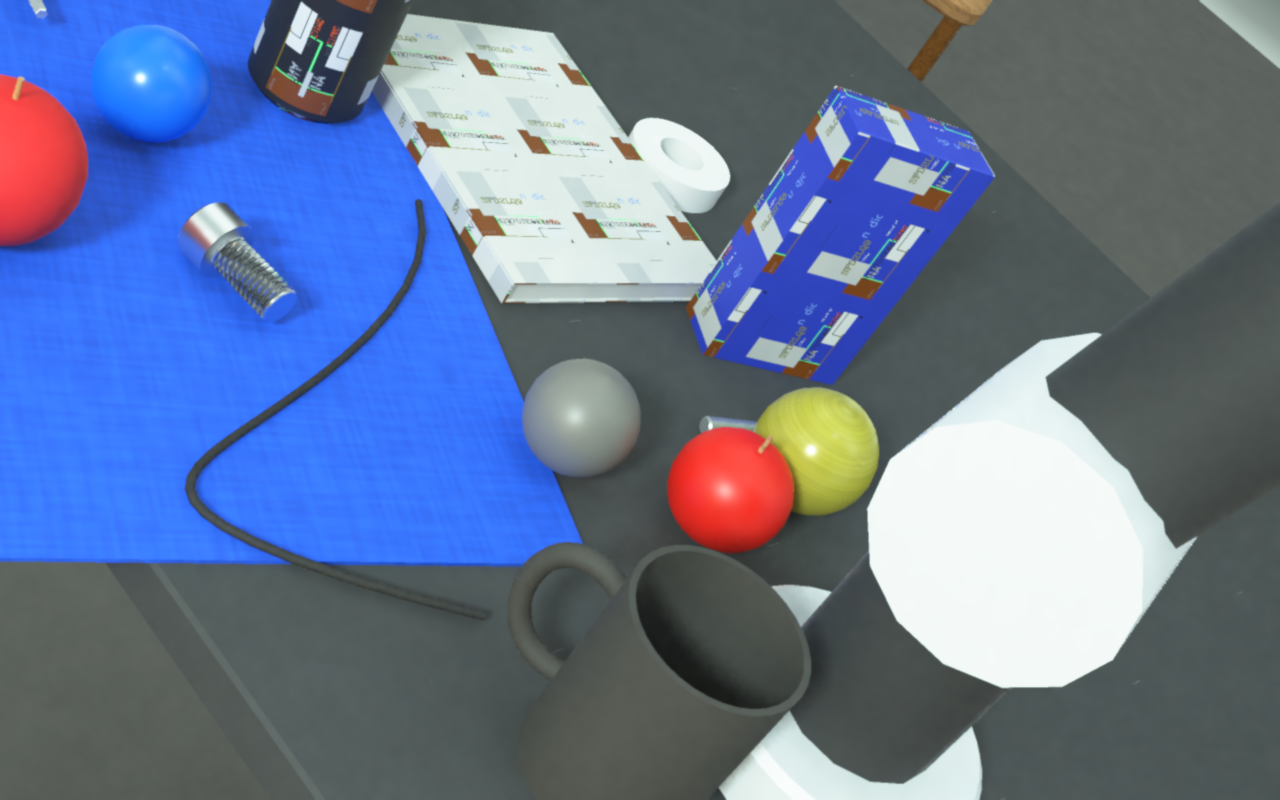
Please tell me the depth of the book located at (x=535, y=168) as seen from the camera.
36.4 inches
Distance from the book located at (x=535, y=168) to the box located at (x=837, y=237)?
7.3 inches
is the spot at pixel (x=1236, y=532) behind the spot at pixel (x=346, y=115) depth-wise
yes
